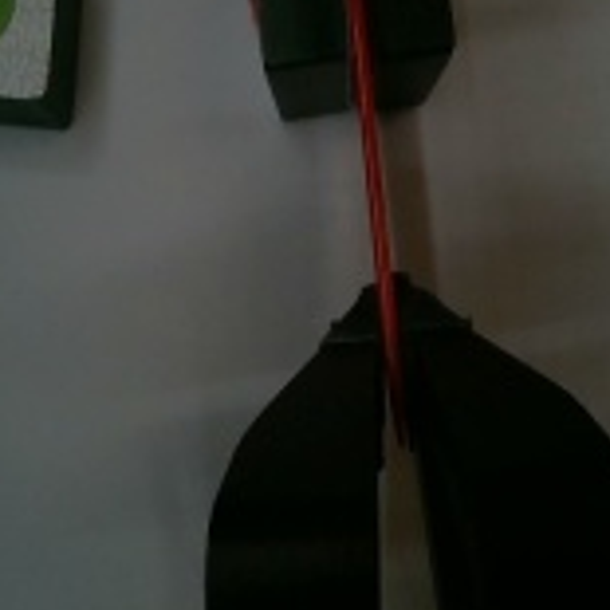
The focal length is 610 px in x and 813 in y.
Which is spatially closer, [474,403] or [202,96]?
[474,403]

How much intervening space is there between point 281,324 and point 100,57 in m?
0.075

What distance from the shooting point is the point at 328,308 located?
0.553ft

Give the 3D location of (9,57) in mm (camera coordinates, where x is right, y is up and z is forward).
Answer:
(-70, 45, 150)

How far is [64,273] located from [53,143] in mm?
27

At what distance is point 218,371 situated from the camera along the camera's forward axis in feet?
0.557

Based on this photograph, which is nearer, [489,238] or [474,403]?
[474,403]

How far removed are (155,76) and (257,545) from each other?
4.89 inches

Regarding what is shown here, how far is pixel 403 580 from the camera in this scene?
0.542 feet

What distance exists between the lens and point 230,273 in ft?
0.557

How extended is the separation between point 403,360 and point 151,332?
0.078 meters

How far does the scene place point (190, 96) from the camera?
0.560 feet

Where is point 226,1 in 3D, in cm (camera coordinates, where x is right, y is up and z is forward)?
(-2.2, 6.4, 17.0)

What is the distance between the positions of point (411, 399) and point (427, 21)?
6.2 centimetres

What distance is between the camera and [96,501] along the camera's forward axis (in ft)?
0.557

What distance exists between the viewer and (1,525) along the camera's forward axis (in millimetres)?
169

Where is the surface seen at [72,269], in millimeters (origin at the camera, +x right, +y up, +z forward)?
(-61, 7, 169)

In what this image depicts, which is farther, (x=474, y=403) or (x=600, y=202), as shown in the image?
(x=600, y=202)

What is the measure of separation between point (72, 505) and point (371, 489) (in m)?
0.117

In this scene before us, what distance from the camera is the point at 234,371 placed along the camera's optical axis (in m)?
0.170

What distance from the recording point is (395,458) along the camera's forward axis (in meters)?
0.165
